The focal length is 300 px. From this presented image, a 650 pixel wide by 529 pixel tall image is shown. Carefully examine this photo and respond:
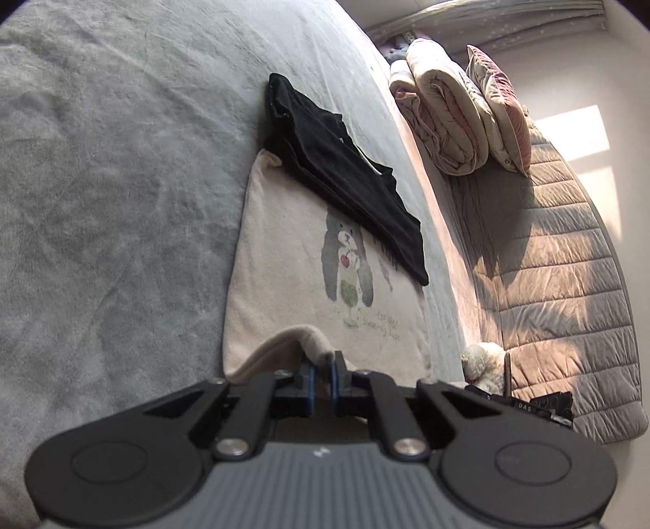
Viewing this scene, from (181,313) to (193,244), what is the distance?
46mm

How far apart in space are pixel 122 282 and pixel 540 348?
1.06 m

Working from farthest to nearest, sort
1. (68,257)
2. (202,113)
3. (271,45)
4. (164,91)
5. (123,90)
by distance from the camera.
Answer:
1. (271,45)
2. (202,113)
3. (164,91)
4. (123,90)
5. (68,257)

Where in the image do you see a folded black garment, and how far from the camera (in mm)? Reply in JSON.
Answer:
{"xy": [337, 174], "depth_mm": 356}

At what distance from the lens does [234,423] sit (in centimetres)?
6.9

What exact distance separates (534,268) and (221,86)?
110.9cm

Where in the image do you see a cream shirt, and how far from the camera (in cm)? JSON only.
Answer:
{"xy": [293, 260], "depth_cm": 25.8}

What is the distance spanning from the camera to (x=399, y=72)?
97.8 centimetres

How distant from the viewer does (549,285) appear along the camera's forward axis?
0.85m

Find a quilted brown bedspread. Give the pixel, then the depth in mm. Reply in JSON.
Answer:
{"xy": [568, 285], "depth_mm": 818}

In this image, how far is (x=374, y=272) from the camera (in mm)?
378

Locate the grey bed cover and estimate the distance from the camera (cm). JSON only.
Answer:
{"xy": [101, 203], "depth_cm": 13.4}

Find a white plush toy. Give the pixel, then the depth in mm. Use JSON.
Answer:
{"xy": [483, 360], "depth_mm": 680}

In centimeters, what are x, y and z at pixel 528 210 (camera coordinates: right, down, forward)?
(86.2, -31.6, 101.4)

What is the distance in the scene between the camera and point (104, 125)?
0.449 feet

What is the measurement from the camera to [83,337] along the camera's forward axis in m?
0.11

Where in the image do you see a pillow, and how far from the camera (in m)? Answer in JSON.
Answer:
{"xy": [504, 105], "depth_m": 0.829}

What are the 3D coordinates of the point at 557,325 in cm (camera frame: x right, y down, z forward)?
(79.9, 13.0, 78.3)

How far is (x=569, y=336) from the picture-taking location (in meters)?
0.75

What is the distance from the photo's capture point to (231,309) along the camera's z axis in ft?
0.63

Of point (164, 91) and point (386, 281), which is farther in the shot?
point (386, 281)

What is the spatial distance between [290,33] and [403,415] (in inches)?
23.11

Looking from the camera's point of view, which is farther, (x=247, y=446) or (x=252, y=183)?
(x=252, y=183)
